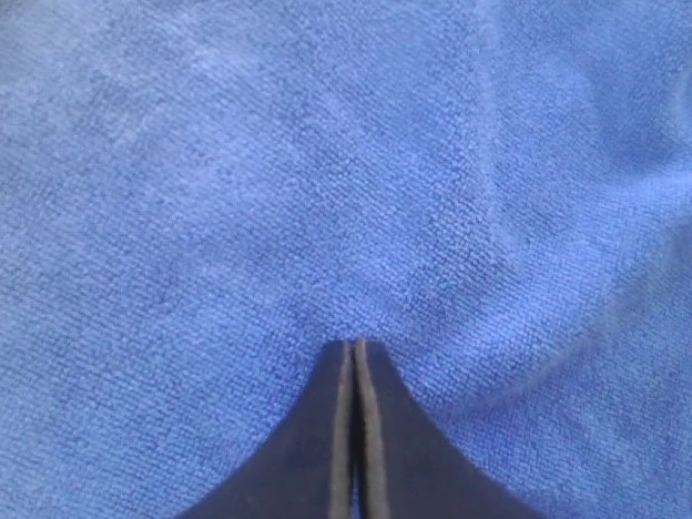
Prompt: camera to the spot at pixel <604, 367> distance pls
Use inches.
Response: Approximately 5.1 inches

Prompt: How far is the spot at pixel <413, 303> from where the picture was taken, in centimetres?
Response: Approximately 11.8 centimetres

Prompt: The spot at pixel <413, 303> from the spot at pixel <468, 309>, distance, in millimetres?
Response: Approximately 13 millimetres

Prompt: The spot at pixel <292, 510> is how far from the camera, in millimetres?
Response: Approximately 62 millimetres

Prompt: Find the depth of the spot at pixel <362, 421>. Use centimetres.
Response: Approximately 8.8 centimetres

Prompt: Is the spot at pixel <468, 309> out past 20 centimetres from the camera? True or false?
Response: False

